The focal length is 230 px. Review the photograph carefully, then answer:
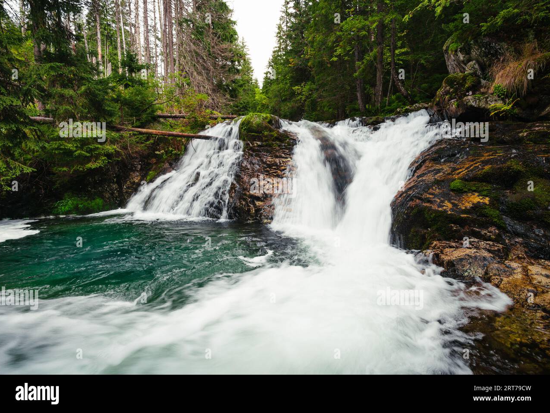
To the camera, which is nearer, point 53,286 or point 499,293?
point 499,293

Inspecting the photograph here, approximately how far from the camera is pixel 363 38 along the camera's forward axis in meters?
13.8

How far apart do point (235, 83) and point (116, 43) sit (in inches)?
705

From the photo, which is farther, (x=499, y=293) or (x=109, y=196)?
(x=109, y=196)

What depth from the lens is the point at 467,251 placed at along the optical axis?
370cm

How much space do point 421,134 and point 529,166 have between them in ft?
14.2

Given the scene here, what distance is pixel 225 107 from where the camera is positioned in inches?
723

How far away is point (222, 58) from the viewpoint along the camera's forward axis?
19.1m

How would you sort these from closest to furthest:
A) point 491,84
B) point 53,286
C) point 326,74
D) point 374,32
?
point 53,286
point 491,84
point 374,32
point 326,74

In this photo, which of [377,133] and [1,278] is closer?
[1,278]

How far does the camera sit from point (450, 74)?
840cm

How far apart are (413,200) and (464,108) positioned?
4.03 meters

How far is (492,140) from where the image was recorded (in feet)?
17.5

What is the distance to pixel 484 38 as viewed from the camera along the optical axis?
6.98 meters

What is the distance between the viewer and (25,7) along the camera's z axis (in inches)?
280

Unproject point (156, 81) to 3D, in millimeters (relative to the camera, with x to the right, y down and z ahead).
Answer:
(-6144, -6467, 11796)

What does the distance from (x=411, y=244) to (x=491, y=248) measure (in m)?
1.22

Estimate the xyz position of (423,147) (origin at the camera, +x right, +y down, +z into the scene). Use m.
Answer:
(4.58, -1.83, 7.12)

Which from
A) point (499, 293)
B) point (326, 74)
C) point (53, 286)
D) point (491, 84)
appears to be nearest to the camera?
point (499, 293)

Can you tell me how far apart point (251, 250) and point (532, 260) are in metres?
4.68

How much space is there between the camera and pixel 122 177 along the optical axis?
34.7ft

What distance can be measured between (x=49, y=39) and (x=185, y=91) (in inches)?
251

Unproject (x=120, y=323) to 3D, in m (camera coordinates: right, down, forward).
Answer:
(-1.93, 1.45, 2.82)
